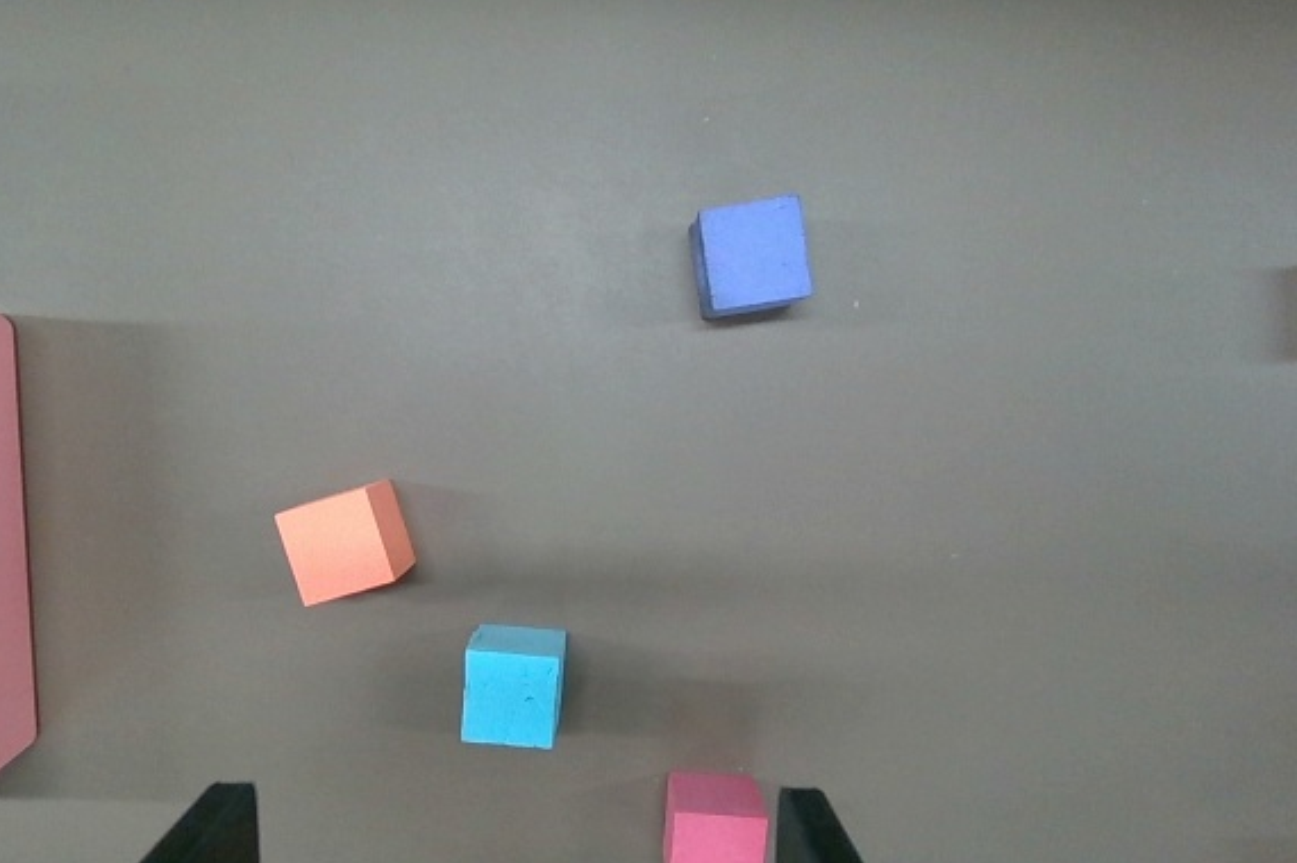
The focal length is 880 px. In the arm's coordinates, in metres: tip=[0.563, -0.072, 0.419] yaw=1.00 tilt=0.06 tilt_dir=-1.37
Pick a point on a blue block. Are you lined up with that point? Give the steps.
Blue block: pixel (512, 664)
Where the gripper would land: (591, 484)
Gap right in the image ~ -0.049 m
Gap up in the image ~ -0.100 m
Image right, in the arm's axes = (cos(yaw), sin(yaw)) = (cos(1.00), sin(1.00)) = (0.540, 0.841)
Image up, in the arm's axes = (-sin(yaw), cos(yaw)) = (-0.841, 0.540)
Move = gap right * image right + gap up * image up = -0.049 * (0.540, 0.841) + (-0.100) * (-0.841, 0.540) = (0.058, -0.095) m
New position = tip + move = (0.563, -0.072) + (0.058, -0.095) = (0.621, -0.167) m
Distance to move = sqrt(0.058**2 + (-0.095)**2) = 0.111 m
Lined up (within 0.02 m)? 0.111 >= 0.02, so no
